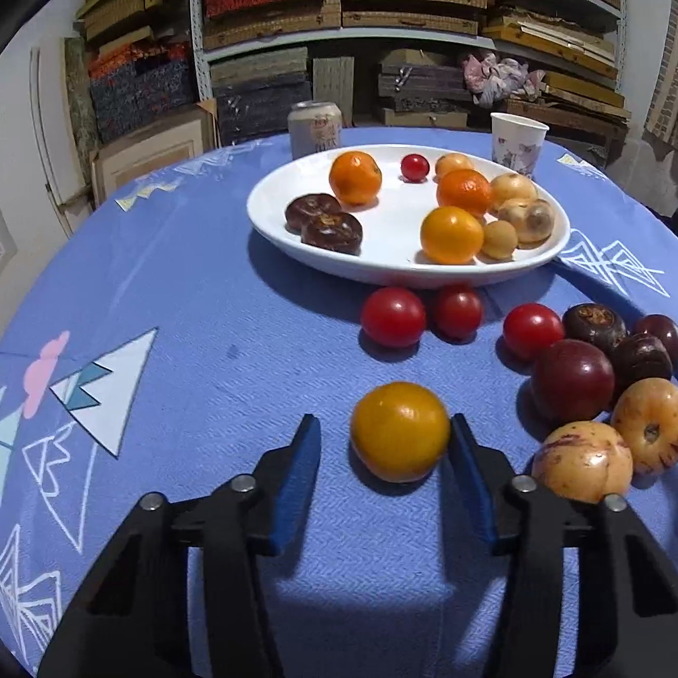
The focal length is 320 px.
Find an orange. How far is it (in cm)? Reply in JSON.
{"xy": [400, 427], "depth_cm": 10.2}
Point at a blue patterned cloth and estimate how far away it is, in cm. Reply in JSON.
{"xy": [171, 349], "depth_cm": 16.4}
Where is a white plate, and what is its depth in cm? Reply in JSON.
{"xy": [385, 239], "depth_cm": 22.3}
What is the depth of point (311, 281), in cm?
20.0
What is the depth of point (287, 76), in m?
0.878
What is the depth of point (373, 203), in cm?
26.4
